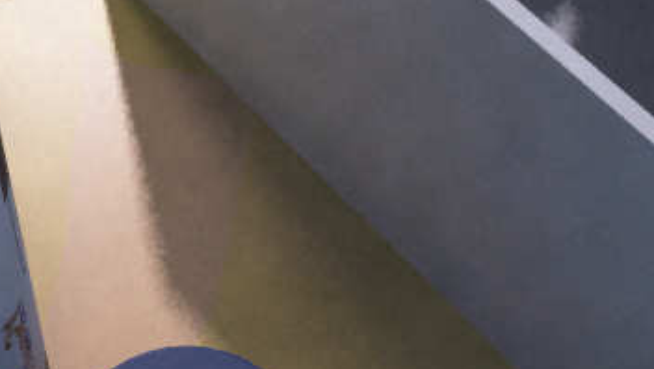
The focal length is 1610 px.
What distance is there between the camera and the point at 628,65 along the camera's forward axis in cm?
47.9

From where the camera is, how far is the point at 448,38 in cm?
35.9

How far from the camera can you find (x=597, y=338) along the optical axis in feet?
1.252

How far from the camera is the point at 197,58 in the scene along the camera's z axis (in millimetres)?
477

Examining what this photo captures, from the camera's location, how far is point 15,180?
0.450 metres

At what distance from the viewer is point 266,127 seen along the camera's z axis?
1.524 ft
